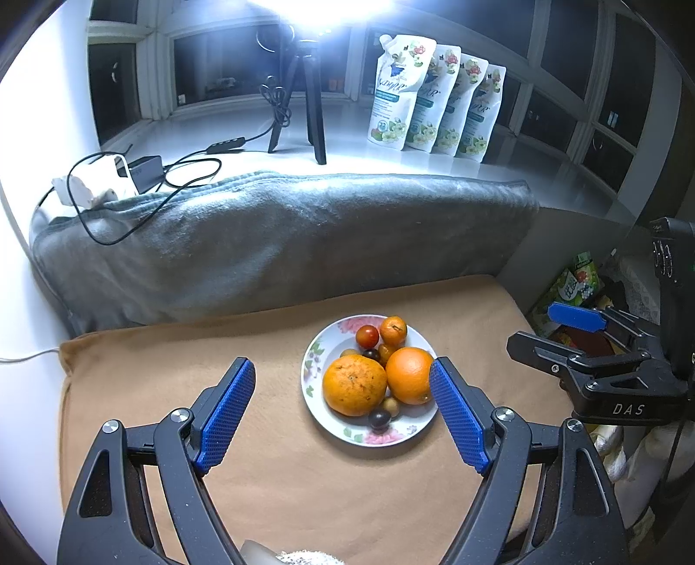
Q1. I'm trying to figure out if the spot at (340,517) or the spot at (412,162) is closer to the camera. Which?
A1. spot at (340,517)

Q2. Camera-to-spot at (514,400) range in mm? Number only.
A2. 313

Q3. Which one is closer to the lens, the spot at (369,191) or the spot at (210,208), in this image?
A3. spot at (210,208)

Q4. From the camera's point of view, is the spot at (170,254) more than 400 millimeters away? (Y/N)
A4. N

Q5. Measure the straight-line distance from the spot at (210,208) to the spot at (170,254). Use mm. Number only.
A5. 71

Q6. How far does the camera sit from the spot at (331,356) in mm? Number only.
A6. 338

Q7. The spot at (369,191) from the spot at (514,400), distance in mm? Number only.
A7. 361

